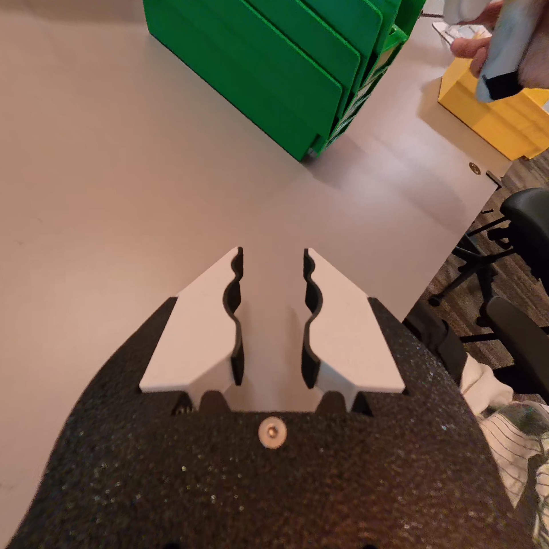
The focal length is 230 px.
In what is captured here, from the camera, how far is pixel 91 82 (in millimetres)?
248

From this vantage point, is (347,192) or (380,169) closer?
(347,192)

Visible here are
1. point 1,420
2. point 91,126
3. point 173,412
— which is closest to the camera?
point 173,412

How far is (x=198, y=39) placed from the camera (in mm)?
274

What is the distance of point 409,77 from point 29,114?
0.74 meters

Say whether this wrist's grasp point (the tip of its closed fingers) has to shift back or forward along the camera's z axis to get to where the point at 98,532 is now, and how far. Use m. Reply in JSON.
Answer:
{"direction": "back", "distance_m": 0.115}

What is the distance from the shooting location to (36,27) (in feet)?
0.82

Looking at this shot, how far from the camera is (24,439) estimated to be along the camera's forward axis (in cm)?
14.0

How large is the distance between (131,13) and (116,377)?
0.47 meters

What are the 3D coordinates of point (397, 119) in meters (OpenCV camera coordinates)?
(0.248, -0.314, 0.465)

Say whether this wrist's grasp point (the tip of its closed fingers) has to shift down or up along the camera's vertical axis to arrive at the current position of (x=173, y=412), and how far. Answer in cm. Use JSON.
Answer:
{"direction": "down", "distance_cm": 4.9}

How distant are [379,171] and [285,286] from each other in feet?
0.91

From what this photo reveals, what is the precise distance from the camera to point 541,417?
8.06 inches

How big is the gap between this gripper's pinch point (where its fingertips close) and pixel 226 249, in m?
0.09

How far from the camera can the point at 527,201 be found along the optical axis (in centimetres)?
109.7

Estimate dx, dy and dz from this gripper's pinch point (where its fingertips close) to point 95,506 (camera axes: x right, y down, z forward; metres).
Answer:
(-0.031, 0.055, -0.112)

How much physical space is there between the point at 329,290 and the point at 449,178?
510 millimetres

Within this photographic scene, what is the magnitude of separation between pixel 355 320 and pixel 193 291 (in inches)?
2.59

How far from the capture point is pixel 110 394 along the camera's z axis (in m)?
0.06

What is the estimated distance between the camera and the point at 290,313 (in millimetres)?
230

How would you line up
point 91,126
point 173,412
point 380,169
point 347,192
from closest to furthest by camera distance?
point 173,412 < point 91,126 < point 347,192 < point 380,169

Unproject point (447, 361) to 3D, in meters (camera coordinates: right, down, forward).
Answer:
(0.268, 0.135, 0.356)

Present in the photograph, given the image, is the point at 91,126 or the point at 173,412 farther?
the point at 91,126

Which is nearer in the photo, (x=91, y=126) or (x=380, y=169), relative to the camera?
(x=91, y=126)

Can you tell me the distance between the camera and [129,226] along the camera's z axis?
0.680 feet

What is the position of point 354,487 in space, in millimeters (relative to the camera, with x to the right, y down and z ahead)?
(15, 39, 43)

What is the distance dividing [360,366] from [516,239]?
1.57 m
